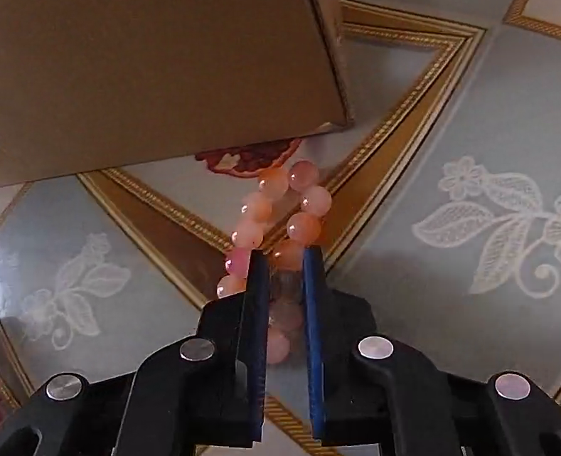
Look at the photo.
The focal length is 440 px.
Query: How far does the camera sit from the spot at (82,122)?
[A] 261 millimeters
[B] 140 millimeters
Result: [B]
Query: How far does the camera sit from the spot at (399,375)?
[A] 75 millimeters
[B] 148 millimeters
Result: [A]
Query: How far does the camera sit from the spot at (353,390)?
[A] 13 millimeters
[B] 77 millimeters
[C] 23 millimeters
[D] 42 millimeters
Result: [B]
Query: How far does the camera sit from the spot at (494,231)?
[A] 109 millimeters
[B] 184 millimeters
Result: [A]
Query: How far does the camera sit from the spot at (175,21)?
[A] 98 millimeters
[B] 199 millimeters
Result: [A]
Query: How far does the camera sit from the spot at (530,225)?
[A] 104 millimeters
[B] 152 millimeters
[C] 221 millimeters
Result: [A]
